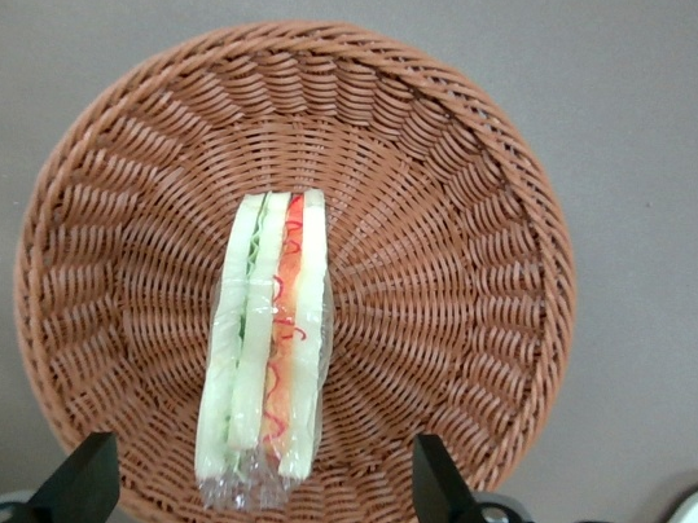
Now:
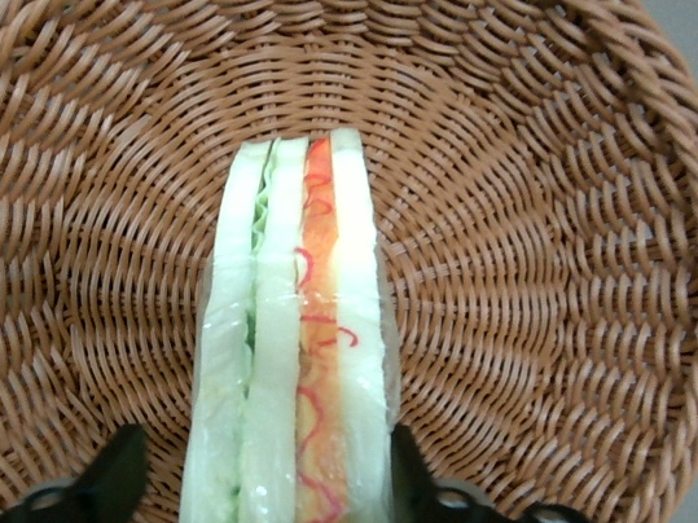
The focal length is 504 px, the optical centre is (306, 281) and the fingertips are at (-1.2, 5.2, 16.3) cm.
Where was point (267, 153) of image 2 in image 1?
[261, 204]
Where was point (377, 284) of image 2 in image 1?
[322, 301]
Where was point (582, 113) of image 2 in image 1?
[479, 185]
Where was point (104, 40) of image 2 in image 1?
[154, 124]
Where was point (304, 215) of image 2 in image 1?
[281, 252]
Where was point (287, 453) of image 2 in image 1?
[257, 398]
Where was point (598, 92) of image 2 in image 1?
[486, 175]
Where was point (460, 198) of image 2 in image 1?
[397, 237]
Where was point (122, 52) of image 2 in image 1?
[166, 129]
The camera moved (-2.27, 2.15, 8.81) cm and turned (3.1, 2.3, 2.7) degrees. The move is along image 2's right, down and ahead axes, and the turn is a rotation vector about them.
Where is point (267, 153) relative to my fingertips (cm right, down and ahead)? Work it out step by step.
Same point in image 1: (261, 204)
Lens distortion: small
Corrected for the turn = (261, 204) rotated by (-3.1, -2.3, -2.7) degrees = (238, 234)
Shift in y = 234 − 153 = 81 px
Pixels from centre = 234 − 281 = -47 px
Depth = (focal length × move down − pixels from centre × move ahead) ÷ shift = (504 × 2.15 − (-47) × 8.81) ÷ 81 = (1083.6 − (-414.07)) ÷ 81 = 1497.67 ÷ 81 = 18.5 cm
Right of the camera = (x − centre x) × depth ÷ focal length = (267 − 306) × 18.5 ÷ 504 = -1.4 cm
Down from the camera = (y − centre y) × depth ÷ focal length = (153 − 281) × 18.5 ÷ 504 = -4.7 cm
From the fingertips = (right, down, depth) − fingertips = (-1.4, -4.7, 18.5) − (-1.2, 5.2, 16.3) = (-0.2, -9.9, 2.2) cm
Is that point where the fingertips would close? no
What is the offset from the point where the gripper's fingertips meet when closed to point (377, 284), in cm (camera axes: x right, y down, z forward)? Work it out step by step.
Same point in image 1: (322, 301)
Lens distortion: small
Corrected for the turn = (322, 301) rotated by (-3.1, -2.3, -2.7) degrees = (303, 328)
Shift in x = 303 − 377 = -74 px
Pixels from centre = 303 − 306 = -3 px
Depth = (focal length × move right − pixels from centre × move ahead) ÷ shift = (504 × (-2.27) − (-3) × 8.81) ÷ (-74) = (-1144.08 − (-26.43)) ÷ (-74) = -1117.65 ÷ (-74) = 15.1 cm
Right of the camera = (x − centre x) × depth ÷ focal length = (377 − 306) × 15.1 ÷ 504 = 2.1 cm
Down from the camera = (y − centre y) × depth ÷ focal length = (284 − 281) × 15.1 ÷ 504 = 0.1 cm
From the fingertips = (right, down, depth) − fingertips = (2.1, 0.1, 15.1) − (-1.2, 5.2, 16.3) = (3.3, -5.1, -1.2) cm
Is that point where the fingertips would close? no
